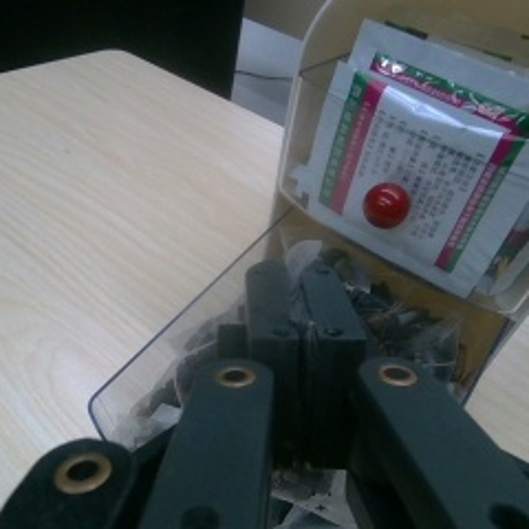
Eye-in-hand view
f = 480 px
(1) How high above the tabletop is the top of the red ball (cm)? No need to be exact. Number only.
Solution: 14
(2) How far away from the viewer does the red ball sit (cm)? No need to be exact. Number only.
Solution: 18
